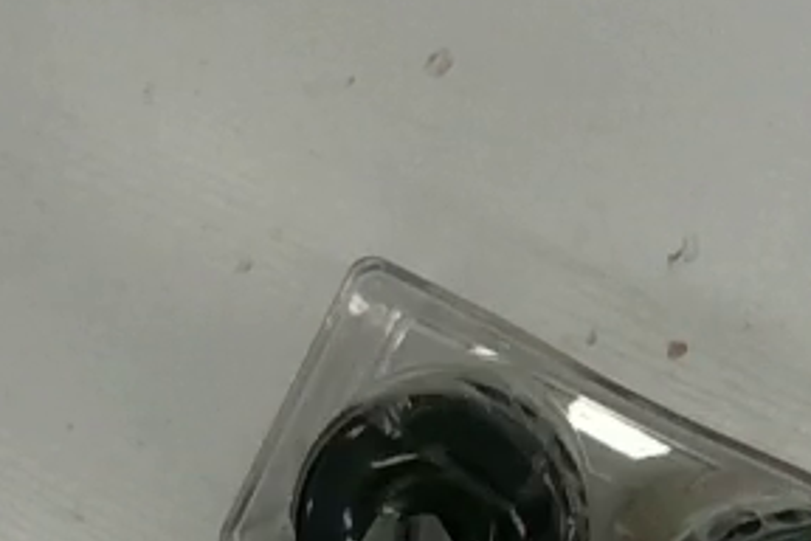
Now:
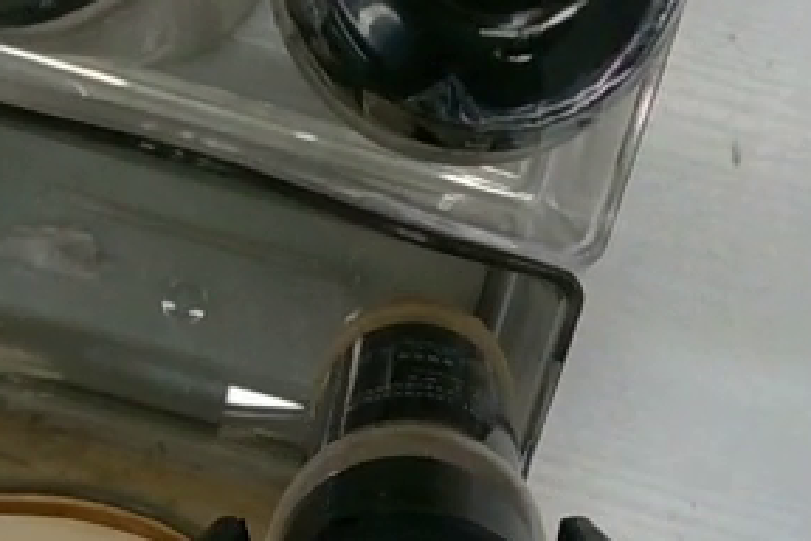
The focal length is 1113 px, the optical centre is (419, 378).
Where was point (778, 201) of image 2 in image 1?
out of view
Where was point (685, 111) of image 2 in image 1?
out of view
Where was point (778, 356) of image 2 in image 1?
out of view
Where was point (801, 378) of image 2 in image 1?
out of view
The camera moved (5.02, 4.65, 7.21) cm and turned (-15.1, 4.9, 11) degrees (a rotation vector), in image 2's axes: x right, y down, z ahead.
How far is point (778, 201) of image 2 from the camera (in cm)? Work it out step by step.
In image 1: out of view, so can't triangulate
Estimated depth: about 26.5 cm
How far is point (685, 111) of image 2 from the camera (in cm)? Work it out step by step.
In image 1: out of view, so can't triangulate
Estimated depth: about 25.9 cm
